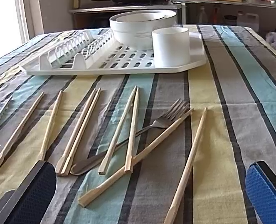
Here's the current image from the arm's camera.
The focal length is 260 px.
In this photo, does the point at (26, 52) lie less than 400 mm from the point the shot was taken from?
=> no
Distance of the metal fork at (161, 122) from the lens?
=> about 317 mm
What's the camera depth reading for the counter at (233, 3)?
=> about 1240 mm
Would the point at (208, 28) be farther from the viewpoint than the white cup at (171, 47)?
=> yes
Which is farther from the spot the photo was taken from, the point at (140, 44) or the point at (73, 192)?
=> the point at (140, 44)
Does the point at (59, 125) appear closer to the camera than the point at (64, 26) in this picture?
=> yes
